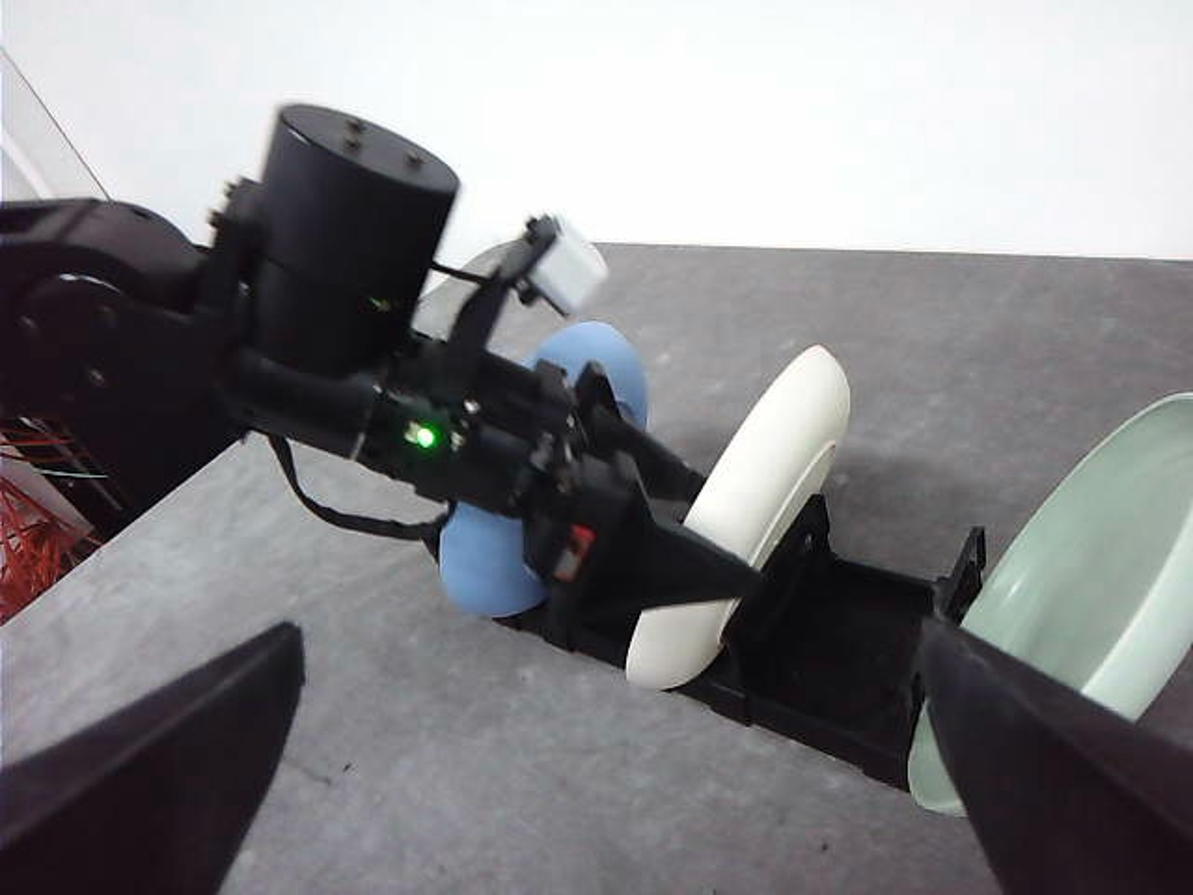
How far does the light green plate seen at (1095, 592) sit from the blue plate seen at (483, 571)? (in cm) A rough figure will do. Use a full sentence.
Measured point to point, the blue plate seen at (483, 571) and the light green plate seen at (1095, 592) are 31 centimeters apart.
